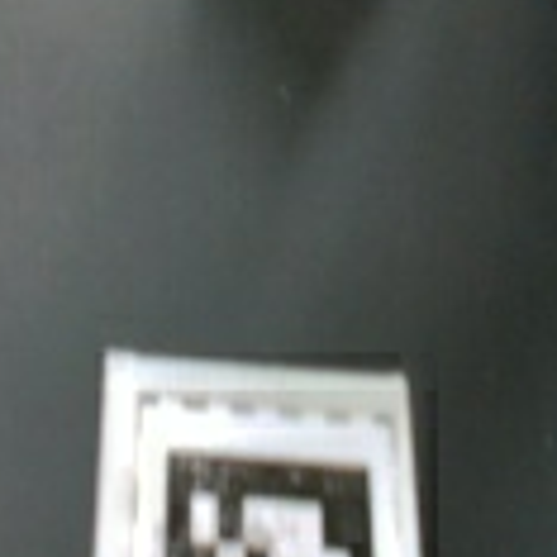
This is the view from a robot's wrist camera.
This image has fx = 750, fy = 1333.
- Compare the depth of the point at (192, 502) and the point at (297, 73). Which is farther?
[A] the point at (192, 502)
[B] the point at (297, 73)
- [B]
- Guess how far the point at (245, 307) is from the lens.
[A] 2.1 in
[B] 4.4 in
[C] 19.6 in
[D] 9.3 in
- [B]
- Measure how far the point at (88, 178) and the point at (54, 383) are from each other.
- 0.8 in
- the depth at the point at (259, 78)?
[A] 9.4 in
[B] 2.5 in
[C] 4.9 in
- [C]
